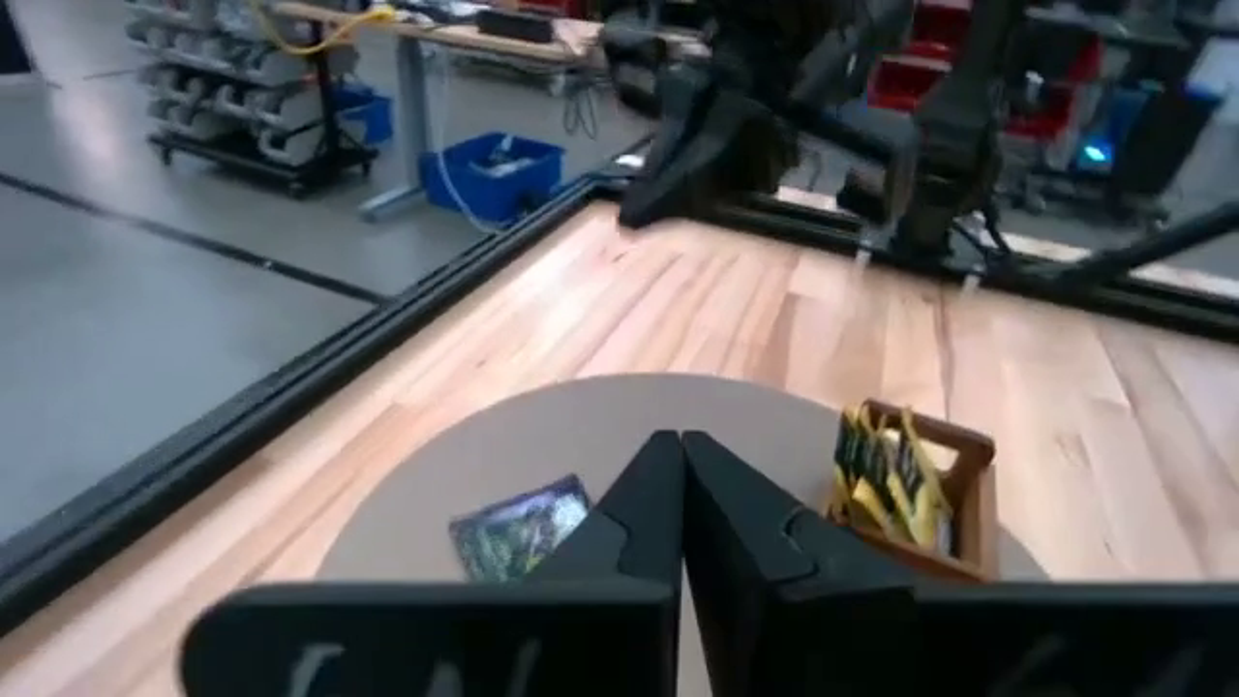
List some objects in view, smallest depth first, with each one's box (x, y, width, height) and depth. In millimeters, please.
- yellow black packet: [883, 409, 69, 147], 301 mm
- yellow black packet: [827, 409, 33, 112], 309 mm
- dark printed card: [449, 474, 141, 107], 312 mm
- wooden box: [852, 401, 147, 182], 329 mm
- round gray mat: [319, 374, 519, 323], 401 mm
- wooden workbench: [0, 203, 1239, 494], 437 mm
- blue plastic bin: [418, 132, 145, 93], 2602 mm
- red chair: [1005, 39, 97, 104], 2996 mm
- blue plastic bin: [333, 85, 60, 62], 3062 mm

